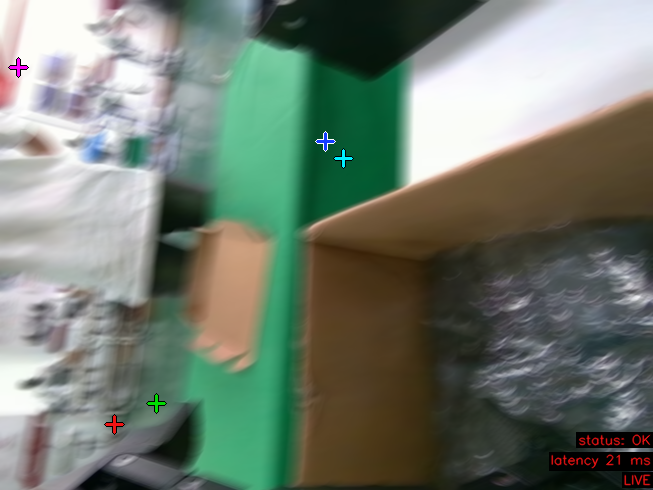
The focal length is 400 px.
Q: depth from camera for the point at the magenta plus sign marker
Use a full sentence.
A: The camera's distance to the point at the magenta plus sign marker comes out to 6.82 metres.
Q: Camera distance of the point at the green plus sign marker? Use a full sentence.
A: From the lens, the point at the green plus sign marker is about 5.23 metres away.
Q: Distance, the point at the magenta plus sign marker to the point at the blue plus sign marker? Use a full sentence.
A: The real-world distance between the point at the magenta plus sign marker and the point at the blue plus sign marker is approximately 8.51 metres.
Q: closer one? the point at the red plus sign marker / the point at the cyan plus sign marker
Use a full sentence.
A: The point at the red plus sign marker and the point at the cyan plus sign marker differ in depth, and the closer of them is the point at the cyan plus sign marker.
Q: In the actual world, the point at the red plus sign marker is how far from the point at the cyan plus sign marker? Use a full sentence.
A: The Euclidean distance from the point at the red plus sign marker to the point at the cyan plus sign marker measures 8.09 metres.
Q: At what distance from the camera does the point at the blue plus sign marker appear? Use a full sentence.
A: The estimated depth of the point at the blue plus sign marker from the camera is 0.77 metres.
